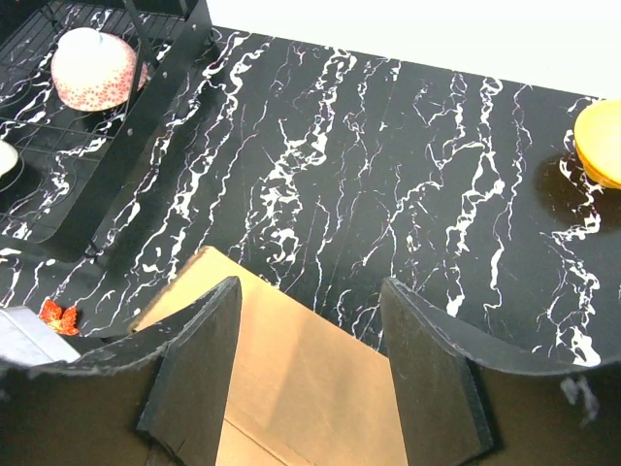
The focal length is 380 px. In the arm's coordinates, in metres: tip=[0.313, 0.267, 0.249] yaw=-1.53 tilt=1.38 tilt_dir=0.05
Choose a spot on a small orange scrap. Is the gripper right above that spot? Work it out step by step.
Small orange scrap: at (59, 320)
Spot straight below the gripper: (316, 324)
Gap right in the image ~ -0.267 m
Gap up in the image ~ 0.056 m
Image right, in the arm's axes = (cos(yaw), sin(yaw)) = (cos(-1.53), sin(-1.53)) = (0.041, -0.999)
Image up, in the arm's axes = (-sin(yaw), cos(yaw)) = (0.999, 0.041)
Move = gap right * image right + gap up * image up = -0.267 * (0.041, -0.999) + 0.056 * (0.999, 0.041) = (0.045, 0.269) m
New position = tip + move = (0.313, 0.267) + (0.045, 0.269) = (0.358, 0.536) m
Length of the move = sqrt(0.045**2 + 0.269**2) = 0.273 m
Lined up (within 0.02 m)? 0.273 >= 0.02, so no
